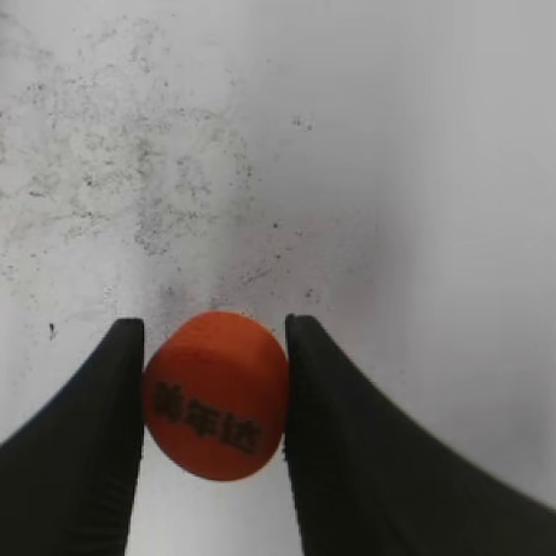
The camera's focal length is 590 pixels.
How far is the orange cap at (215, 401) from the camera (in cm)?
10.5
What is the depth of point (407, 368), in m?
0.154
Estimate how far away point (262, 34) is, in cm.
16.1
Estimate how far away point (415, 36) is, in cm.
16.0
